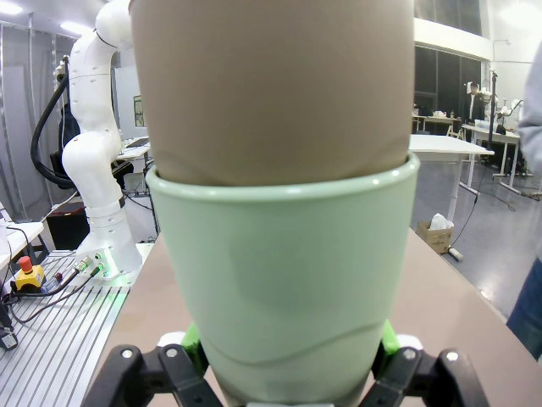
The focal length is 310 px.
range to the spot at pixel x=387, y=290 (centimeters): 7.7
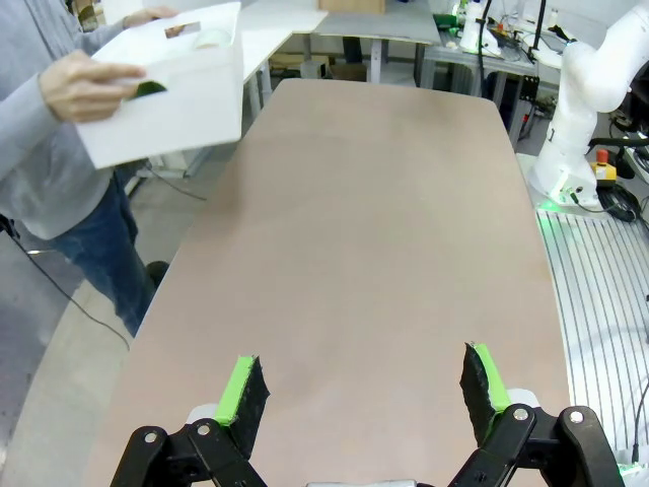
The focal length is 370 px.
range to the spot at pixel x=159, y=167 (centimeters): 226.9
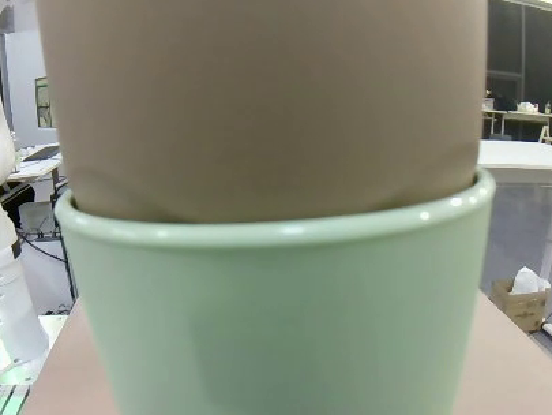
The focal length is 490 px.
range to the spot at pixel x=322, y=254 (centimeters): 5.8
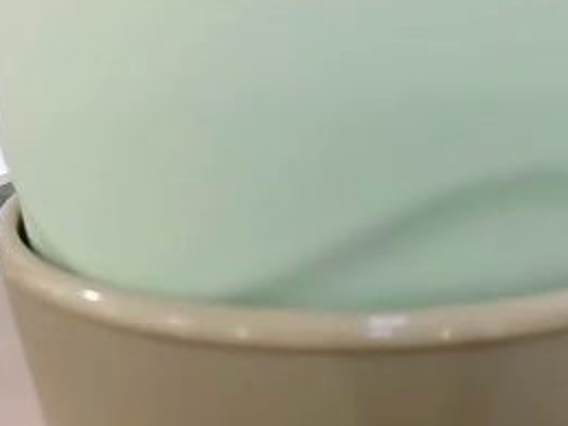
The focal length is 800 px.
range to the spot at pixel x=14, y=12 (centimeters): 6.4
